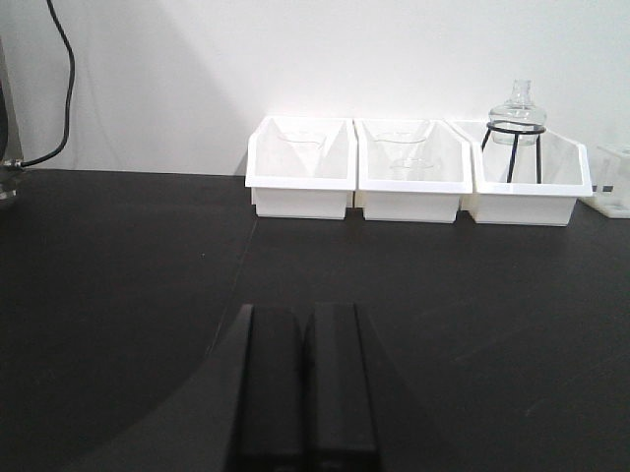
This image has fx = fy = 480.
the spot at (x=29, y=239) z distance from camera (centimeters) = 60.5
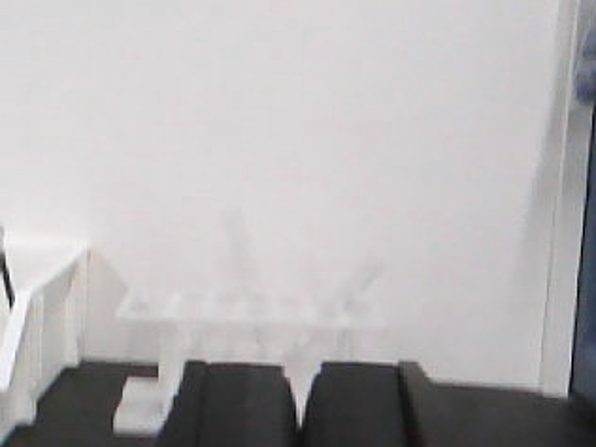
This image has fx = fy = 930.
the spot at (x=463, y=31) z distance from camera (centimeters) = 86.3
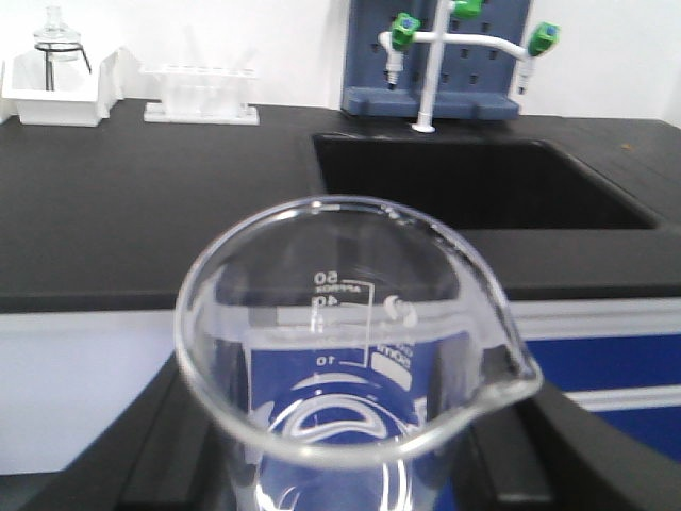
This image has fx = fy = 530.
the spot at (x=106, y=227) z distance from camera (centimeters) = 65.5
